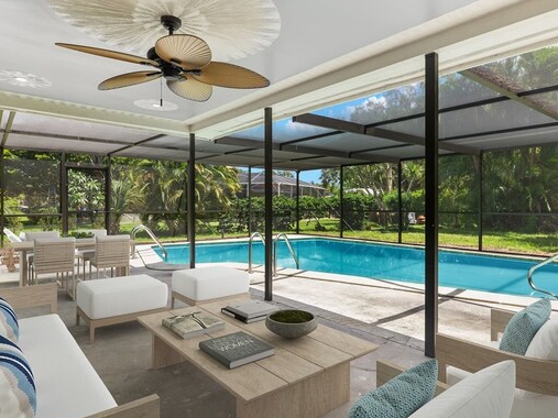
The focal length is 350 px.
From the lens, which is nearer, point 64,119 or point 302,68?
point 302,68

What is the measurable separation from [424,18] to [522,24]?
2.19 ft

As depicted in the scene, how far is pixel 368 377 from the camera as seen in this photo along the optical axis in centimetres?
249

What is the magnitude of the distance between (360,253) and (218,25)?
9.02 meters

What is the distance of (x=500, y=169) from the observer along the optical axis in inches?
466

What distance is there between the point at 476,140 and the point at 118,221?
10137 millimetres

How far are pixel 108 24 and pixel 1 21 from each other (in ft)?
3.88

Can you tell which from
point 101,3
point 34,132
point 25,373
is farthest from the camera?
point 34,132

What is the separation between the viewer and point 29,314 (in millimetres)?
4084

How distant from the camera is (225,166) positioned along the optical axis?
14276 millimetres

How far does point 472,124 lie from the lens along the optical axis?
6101 millimetres

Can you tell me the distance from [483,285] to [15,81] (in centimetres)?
810

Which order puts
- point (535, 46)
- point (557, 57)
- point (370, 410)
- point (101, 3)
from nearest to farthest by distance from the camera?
point (370, 410)
point (101, 3)
point (535, 46)
point (557, 57)

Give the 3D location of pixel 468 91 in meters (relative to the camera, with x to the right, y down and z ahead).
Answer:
(2.41, -1.49, 4.24)

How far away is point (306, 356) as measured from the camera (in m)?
1.96

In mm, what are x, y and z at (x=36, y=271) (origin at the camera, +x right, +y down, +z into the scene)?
(-3110, 798, 4646)

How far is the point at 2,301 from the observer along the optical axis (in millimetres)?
2324

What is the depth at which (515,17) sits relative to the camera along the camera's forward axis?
2299 mm

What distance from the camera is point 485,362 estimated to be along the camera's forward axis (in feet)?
5.16

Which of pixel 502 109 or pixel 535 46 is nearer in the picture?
pixel 535 46

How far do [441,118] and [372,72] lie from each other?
10.1ft

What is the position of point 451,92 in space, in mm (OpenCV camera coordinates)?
(2243, -1507, 4341)

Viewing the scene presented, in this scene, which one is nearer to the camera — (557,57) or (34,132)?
(557,57)
